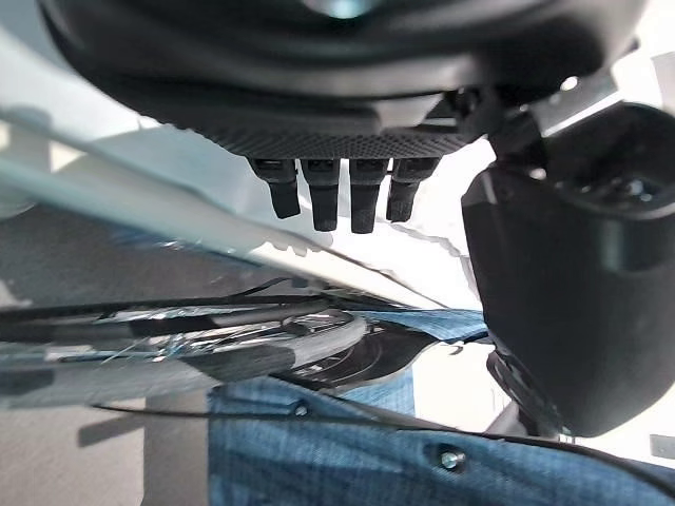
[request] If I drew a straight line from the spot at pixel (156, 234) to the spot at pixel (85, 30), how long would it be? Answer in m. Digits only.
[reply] 0.104
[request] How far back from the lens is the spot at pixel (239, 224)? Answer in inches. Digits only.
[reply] 7.6
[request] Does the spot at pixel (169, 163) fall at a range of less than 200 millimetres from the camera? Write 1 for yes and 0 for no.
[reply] 1
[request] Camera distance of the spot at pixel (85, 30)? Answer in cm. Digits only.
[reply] 4.7
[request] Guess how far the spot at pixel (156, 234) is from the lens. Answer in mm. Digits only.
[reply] 138
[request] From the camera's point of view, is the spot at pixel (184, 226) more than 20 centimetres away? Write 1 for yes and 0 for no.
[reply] 0
